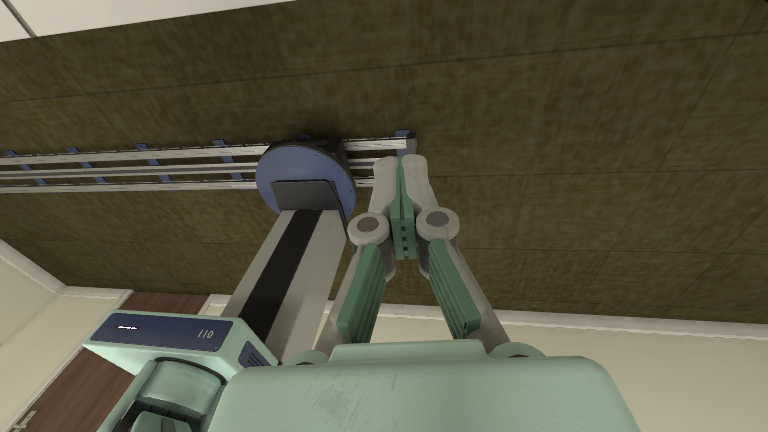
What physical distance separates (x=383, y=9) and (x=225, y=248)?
1.756 meters

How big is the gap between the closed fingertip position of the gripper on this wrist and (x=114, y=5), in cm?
52.8

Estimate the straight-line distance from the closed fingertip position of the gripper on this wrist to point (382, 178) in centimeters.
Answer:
1.5

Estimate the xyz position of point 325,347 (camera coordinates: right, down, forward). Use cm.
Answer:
(-1.6, 3.6, 8.0)

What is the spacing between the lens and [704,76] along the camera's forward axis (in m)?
0.984

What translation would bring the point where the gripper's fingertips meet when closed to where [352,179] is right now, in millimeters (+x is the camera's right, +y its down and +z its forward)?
(-137, -139, 1060)

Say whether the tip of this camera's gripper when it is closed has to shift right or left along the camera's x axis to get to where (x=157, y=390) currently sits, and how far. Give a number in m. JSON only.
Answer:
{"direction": "left", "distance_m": 0.457}

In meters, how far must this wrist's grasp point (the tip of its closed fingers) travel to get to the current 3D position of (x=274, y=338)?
0.870

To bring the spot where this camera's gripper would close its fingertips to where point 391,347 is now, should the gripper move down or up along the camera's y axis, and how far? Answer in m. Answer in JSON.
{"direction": "down", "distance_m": 0.038}

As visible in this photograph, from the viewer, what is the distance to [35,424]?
1.868 metres

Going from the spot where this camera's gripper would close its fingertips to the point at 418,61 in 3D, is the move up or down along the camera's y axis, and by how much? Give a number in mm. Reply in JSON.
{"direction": "up", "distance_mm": 556}

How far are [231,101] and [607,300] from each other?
2.379m

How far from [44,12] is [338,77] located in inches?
32.84

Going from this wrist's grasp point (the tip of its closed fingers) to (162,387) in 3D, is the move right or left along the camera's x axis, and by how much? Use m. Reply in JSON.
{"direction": "left", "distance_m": 0.450}

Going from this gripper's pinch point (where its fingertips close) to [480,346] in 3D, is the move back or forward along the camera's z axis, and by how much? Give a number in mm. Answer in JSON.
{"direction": "back", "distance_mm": 77}

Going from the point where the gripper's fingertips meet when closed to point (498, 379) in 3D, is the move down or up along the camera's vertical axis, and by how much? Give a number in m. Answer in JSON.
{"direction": "down", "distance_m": 0.038}

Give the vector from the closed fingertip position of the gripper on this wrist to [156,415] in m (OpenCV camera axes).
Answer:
(-0.443, 0.391, 0.421)

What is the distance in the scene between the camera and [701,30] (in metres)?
0.906

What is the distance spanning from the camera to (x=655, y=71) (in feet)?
3.258

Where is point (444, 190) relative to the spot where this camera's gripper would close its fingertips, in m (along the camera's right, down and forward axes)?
(0.290, -0.115, 1.303)
